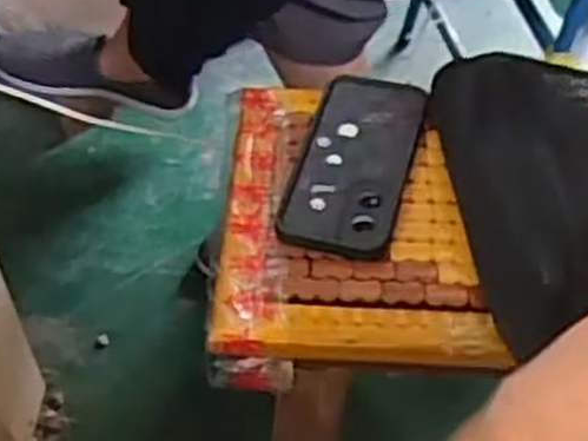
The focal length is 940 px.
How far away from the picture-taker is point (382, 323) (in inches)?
24.05

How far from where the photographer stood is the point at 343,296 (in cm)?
62.4

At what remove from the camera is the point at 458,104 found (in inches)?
28.45

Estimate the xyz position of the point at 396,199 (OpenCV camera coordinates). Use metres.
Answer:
(0.070, -0.014, 0.665)

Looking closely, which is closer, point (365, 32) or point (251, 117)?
point (251, 117)

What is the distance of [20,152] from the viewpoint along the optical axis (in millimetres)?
1317

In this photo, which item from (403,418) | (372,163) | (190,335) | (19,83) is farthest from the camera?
(19,83)

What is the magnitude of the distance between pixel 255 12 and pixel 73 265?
445mm

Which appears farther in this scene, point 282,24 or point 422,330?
point 282,24

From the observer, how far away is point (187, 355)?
45.52 inches

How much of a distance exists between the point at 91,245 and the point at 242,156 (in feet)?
1.98

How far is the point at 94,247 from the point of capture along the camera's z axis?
126.1cm

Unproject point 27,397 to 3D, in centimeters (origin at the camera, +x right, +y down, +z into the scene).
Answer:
(-29.3, 19.5, 100.6)

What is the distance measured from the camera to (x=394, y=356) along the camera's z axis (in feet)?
1.99

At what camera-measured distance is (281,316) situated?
612 mm

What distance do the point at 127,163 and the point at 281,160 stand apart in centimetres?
69.3

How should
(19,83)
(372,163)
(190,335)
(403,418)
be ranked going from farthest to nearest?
1. (19,83)
2. (190,335)
3. (403,418)
4. (372,163)

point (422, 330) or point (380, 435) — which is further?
point (380, 435)

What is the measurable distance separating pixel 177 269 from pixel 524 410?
2.991 ft

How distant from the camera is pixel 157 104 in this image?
1297mm

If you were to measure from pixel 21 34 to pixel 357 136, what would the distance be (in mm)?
791

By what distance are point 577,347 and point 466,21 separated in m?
1.33

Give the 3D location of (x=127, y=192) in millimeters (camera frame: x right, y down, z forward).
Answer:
(-239, -40, 1336)
